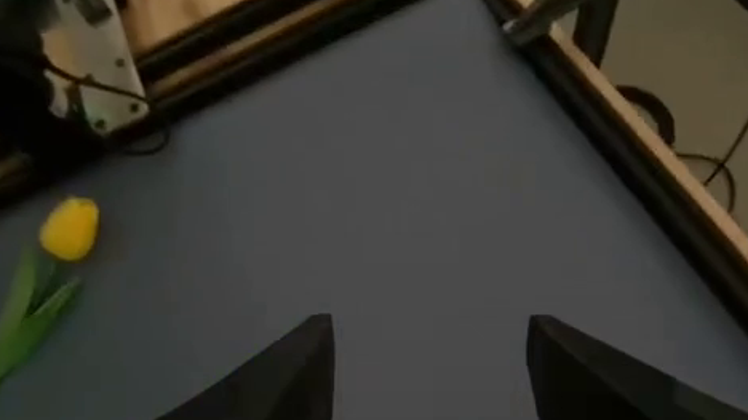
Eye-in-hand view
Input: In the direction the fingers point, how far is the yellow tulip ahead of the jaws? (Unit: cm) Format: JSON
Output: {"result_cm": 25.5}
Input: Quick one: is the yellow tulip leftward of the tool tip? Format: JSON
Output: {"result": true}
